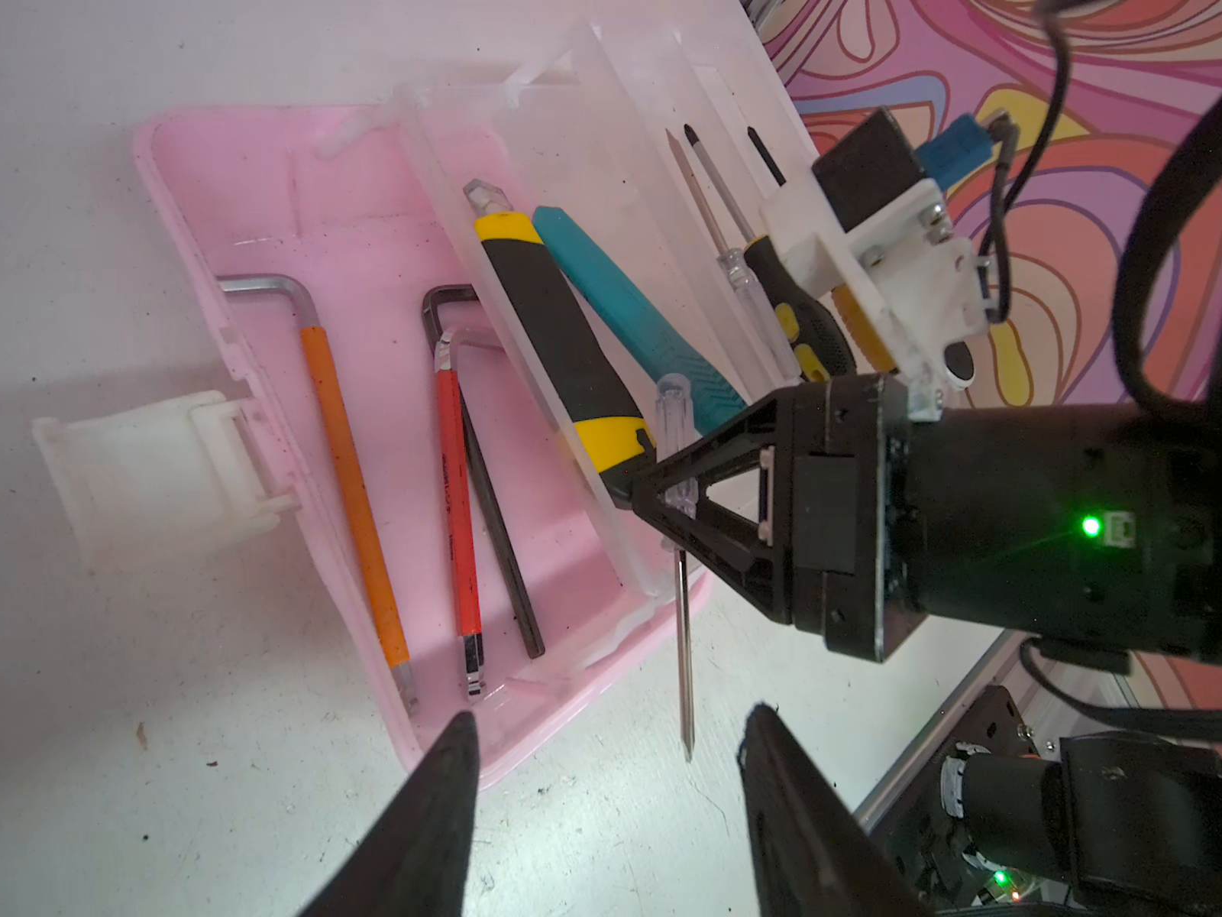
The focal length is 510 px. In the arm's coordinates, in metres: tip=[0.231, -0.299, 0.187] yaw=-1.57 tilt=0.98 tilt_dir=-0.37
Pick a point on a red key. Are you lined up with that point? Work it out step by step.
Red key: at (457, 491)
Spot straight below the gripper: (424, 717)
Gap right in the picture ≈ 0.000 m
Gap up in the picture ≈ 0.097 m
Picture right, in the arm's axes = (cos(yaw), sin(yaw)) = (cos(-1.57), sin(-1.57)) = (0.001, -1.000)
Picture up, in the arm's axes = (-sin(yaw), cos(yaw)) = (1.000, 0.001)
Move = gap right · picture right + gap up · picture up = 0.000 · (0.001, -1.000) + 0.097 · (1.000, 0.001) = (0.097, 0.000) m
New position = tip + move = (0.231, -0.299) + (0.097, 0.000) = (0.328, -0.299) m
Distance to move = √(0.097² + 0.000²) = 0.097 m
Lined up (within 0.02 m)? 0.097 ≥ 0.02, so no
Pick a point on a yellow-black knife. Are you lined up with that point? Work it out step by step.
Yellow-black knife: at (552, 333)
Spot straight below the gripper: (424, 717)
Gap right in the picture ≈ 0.018 m
Gap up in the picture ≈ 0.143 m
Picture right, in the arm's axes = (cos(yaw), sin(yaw)) = (cos(-1.57), sin(-1.57)) = (0.001, -1.000)
Picture up, in the arm's axes = (-sin(yaw), cos(yaw)) = (1.000, 0.001)
Move = gap right · picture right + gap up · picture up = 0.018 · (0.001, -1.000) + 0.143 · (1.000, 0.001) = (0.143, -0.018) m
New position = tip + move = (0.231, -0.299) + (0.143, -0.018) = (0.374, -0.317) m
Distance to move = √(0.143² + (-0.018)²) = 0.144 m
Lined up (within 0.02 m)? 0.144 ≥ 0.02, so no
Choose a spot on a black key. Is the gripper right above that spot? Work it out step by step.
Black key: at (497, 509)
Spot straight below the gripper: (424, 717)
Gap right in the picture ≈ 0.024 m
Gap up in the picture ≈ 0.093 m
Picture right, in the arm's axes = (cos(yaw), sin(yaw)) = (cos(-1.57), sin(-1.57)) = (0.001, -1.000)
Picture up, in the arm's axes = (-sin(yaw), cos(yaw)) = (1.000, 0.001)
Move = gap right · picture right + gap up · picture up = 0.024 · (0.001, -1.000) + 0.093 · (1.000, 0.001) = (0.093, -0.024) m
New position = tip + move = (0.231, -0.299) + (0.093, -0.024) = (0.324, -0.323) m
Distance to move = √(0.093² + (-0.024)²) = 0.096 m
Lined up (within 0.02 m)? 0.096 ≥ 0.02, so no
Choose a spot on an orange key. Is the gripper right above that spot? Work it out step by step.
Orange key: at (346, 461)
Spot straight below the gripper: (424, 717)
Gap right in the picture ≈ -0.052 m
Gap up in the picture ≈ 0.105 m
Picture right, in the arm's axes = (cos(yaw), sin(yaw)) = (cos(-1.57), sin(-1.57)) = (0.001, -1.000)
Picture up, in the arm's axes = (-sin(yaw), cos(yaw)) = (1.000, 0.001)
Move = gap right · picture right + gap up · picture up = -0.052 · (0.001, -1.000) + 0.105 · (1.000, 0.001) = (0.105, 0.052) m
New position = tip + move = (0.231, -0.299) + (0.105, 0.052) = (0.336, -0.247) m
Distance to move = √(0.105² + 0.052²) = 0.117 m
Lined up (within 0.02 m)? 0.117 ≥ 0.02, so no
